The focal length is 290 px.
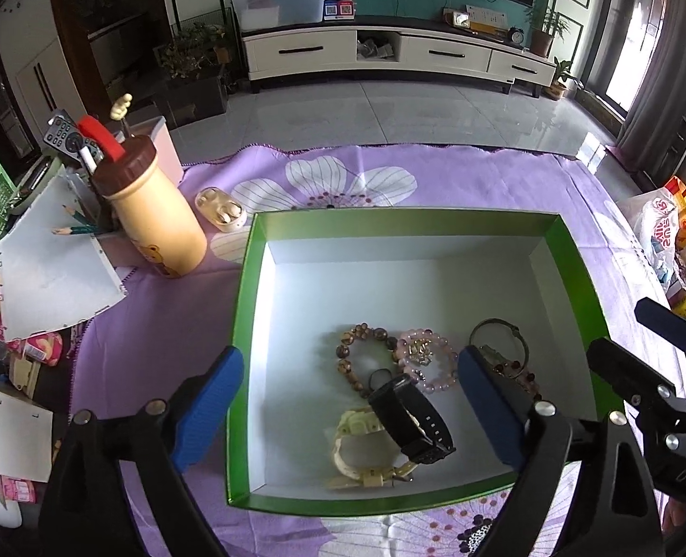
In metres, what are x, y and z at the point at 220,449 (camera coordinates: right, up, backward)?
(-0.098, -0.137, -0.189)

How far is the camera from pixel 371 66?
131.4 centimetres

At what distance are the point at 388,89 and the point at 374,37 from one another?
0.353 m

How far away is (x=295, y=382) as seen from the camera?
0.721 ft

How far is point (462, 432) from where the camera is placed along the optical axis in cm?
19.4

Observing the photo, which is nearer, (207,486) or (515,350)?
(207,486)

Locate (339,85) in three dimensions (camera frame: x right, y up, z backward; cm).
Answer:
(-2.5, 109.3, -140.0)

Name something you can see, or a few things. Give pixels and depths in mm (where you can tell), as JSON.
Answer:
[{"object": "cream watch", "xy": [357, 447], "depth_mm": 192}, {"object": "pink bead bracelet", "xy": [428, 361]}, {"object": "metal bangle", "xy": [497, 337]}, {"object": "green box", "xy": [243, 347]}, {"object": "black watch", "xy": [411, 418], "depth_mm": 158}, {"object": "brown bead bracelet", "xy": [357, 347]}]

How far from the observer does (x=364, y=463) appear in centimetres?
18.4

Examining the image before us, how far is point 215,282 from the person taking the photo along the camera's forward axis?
0.265 m

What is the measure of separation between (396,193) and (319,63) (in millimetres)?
1438

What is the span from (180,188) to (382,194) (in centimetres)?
26.9

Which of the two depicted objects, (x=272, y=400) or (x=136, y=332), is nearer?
(x=272, y=400)

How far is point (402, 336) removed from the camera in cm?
22.5

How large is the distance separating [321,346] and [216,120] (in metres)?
1.490

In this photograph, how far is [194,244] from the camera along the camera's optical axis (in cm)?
26.6

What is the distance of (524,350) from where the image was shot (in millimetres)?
224

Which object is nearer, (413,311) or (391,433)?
(391,433)
